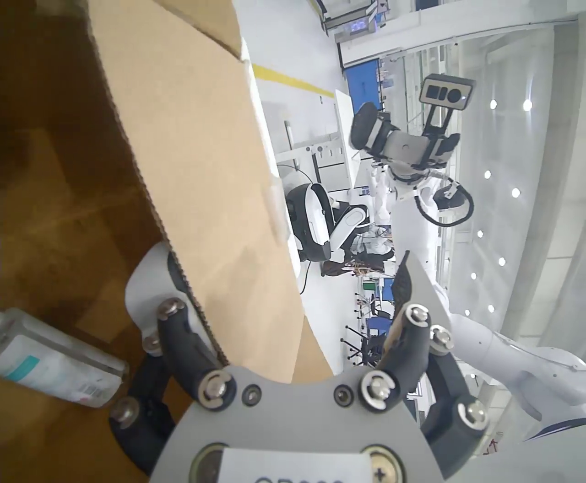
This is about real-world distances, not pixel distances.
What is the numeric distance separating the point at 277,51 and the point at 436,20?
203.90 inches

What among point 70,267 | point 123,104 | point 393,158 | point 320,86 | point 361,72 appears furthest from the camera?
point 361,72

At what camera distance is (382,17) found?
4.93 meters

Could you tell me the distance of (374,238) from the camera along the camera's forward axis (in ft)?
8.11

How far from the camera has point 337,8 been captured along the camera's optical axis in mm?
3990

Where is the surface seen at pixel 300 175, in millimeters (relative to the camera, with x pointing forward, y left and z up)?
(2358, -17, 713)

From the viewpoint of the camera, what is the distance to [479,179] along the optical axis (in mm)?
5927

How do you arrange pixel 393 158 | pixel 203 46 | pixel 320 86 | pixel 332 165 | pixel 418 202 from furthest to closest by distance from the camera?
pixel 320 86 → pixel 332 165 → pixel 418 202 → pixel 393 158 → pixel 203 46

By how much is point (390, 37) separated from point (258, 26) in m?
5.23

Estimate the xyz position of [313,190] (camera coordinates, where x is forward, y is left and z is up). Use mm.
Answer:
(2016, -141, 473)

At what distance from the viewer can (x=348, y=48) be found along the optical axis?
5.41 m

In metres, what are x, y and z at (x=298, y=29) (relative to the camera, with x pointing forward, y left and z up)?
(2.682, 0.014, 2.742)

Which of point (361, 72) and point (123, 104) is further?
point (361, 72)

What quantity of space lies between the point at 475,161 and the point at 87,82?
8061mm

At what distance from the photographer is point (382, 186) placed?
178.2cm

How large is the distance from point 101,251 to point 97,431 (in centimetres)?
14.8

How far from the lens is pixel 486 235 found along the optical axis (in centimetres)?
605.9

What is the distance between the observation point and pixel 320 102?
11.393 ft

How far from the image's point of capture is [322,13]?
13.126 feet

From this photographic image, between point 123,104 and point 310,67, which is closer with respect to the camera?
point 123,104

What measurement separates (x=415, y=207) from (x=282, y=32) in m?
2.83

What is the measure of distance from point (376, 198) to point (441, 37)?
19.346 ft

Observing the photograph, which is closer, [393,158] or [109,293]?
[109,293]
